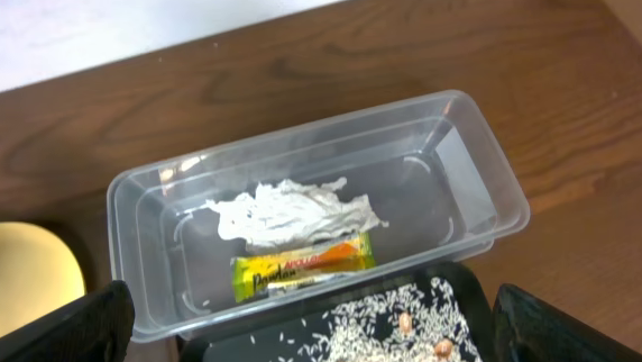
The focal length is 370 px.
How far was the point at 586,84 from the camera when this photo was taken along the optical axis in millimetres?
463

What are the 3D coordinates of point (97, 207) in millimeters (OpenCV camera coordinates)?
(-242, 29, 383)

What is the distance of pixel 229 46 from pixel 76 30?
0.567ft

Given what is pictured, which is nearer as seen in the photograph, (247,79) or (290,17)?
(247,79)

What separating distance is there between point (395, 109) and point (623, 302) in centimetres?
29.6

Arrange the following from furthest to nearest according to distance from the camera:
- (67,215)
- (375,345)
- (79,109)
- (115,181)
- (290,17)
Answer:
(290,17) → (79,109) → (67,215) → (375,345) → (115,181)

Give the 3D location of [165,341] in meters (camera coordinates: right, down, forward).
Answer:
(-0.146, 0.150, 0.335)

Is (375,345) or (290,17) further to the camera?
(290,17)

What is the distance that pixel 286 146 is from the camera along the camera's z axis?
0.329 metres

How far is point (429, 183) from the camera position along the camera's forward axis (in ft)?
1.315

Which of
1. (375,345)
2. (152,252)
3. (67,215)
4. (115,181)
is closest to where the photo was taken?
(115,181)

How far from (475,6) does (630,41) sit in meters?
0.203

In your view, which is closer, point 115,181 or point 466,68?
point 115,181

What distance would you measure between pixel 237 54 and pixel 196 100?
83mm

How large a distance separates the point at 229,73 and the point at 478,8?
35.2 cm

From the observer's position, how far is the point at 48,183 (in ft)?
1.288

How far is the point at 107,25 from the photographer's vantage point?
1.342 feet

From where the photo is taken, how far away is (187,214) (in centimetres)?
37.3

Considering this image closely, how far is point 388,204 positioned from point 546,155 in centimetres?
19.5

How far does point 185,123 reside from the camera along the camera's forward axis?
0.426m

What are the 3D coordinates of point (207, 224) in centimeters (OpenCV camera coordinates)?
(-11.8, 4.5, 37.3)

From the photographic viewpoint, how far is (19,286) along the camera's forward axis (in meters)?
0.346

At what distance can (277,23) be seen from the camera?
0.487 metres
